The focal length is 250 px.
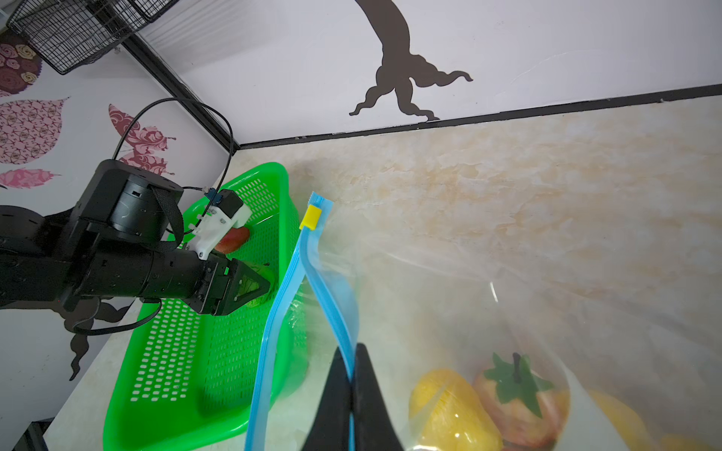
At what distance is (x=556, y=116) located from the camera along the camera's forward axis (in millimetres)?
377

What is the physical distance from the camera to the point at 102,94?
57.9 centimetres

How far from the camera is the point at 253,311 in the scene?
420mm

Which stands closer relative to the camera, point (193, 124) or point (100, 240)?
point (100, 240)

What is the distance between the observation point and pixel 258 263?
43.2 cm

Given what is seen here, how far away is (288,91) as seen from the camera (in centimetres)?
59.2

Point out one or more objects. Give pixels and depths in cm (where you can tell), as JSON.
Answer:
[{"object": "blue zipper", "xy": [332, 297]}, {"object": "table", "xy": [508, 176], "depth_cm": 35.9}, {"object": "zip-top bag", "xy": [449, 297], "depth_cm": 30.7}]

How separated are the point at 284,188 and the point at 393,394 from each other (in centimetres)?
30.5

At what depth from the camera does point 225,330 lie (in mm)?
424

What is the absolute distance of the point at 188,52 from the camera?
1.978ft

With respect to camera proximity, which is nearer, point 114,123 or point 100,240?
point 100,240

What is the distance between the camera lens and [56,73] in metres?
0.519

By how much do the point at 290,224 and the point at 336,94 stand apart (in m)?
0.320

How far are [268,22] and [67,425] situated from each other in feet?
2.600

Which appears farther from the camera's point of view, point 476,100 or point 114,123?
point 114,123

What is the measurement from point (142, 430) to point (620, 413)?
0.484 metres

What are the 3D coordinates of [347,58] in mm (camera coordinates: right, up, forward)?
(-5, 279, 487)

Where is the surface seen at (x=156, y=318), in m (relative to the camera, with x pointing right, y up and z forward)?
(-0.304, -0.154, 0.396)
